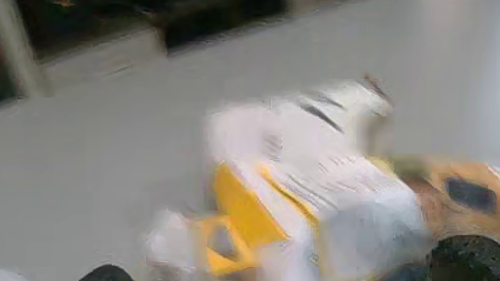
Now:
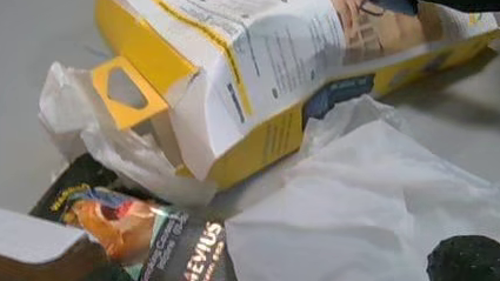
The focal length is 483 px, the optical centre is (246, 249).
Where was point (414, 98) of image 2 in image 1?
out of view
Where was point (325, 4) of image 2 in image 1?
[410, 198]
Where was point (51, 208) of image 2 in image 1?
out of view
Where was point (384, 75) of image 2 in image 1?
hidden
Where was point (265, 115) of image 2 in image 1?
out of view
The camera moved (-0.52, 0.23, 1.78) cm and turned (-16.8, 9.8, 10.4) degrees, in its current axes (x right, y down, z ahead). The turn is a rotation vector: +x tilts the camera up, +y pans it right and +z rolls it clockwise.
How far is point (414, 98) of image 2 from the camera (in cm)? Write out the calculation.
Match in image 1: out of view, so can't triangulate
Depth ≈ 24.4 cm
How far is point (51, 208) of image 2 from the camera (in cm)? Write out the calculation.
Match in image 1: out of view, so can't triangulate
Depth ≈ 18.6 cm
